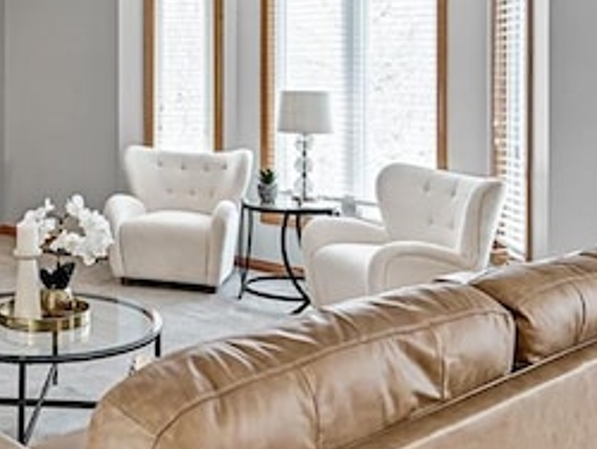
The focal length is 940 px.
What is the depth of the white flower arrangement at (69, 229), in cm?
329.5
